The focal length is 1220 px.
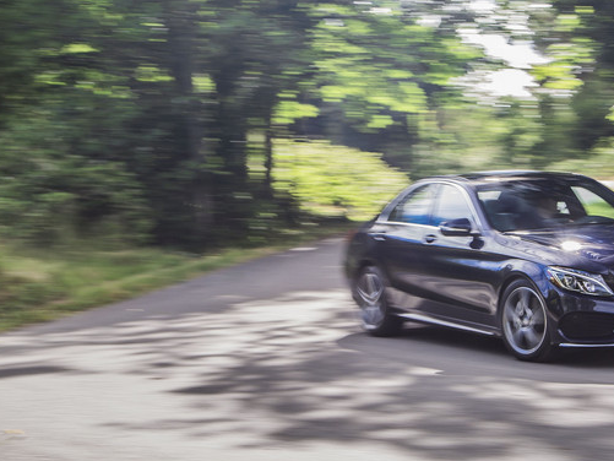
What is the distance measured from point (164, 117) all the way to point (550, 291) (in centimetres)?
1431

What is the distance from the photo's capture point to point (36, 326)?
43.6 ft

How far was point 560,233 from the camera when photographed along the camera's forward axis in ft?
32.7

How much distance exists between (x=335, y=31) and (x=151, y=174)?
4463 mm

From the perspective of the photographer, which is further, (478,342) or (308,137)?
(308,137)

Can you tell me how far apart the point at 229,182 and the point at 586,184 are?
43.2 feet

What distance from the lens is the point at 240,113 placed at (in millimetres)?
23655

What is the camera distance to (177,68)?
22.5m

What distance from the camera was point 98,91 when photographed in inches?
884

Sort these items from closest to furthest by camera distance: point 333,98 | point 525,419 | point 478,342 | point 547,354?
point 525,419
point 547,354
point 478,342
point 333,98

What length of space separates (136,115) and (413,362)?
1342 centimetres

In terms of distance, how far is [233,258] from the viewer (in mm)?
21705

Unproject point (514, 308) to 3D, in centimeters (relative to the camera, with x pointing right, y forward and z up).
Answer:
(167, 986, -63)

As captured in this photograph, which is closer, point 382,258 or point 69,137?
point 382,258

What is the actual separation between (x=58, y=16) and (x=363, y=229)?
11.4 meters

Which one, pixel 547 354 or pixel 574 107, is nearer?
pixel 547 354

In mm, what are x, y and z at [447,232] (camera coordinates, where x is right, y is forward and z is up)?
(1238, 10704, -16)

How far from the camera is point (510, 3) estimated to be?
20.8 meters

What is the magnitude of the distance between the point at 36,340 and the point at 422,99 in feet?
45.6

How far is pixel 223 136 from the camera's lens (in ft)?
77.0

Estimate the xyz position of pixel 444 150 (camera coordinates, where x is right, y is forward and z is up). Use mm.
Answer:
(3462, 30698, 2025)

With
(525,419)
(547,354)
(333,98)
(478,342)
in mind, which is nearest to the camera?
(525,419)

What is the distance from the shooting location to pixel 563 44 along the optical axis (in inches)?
766
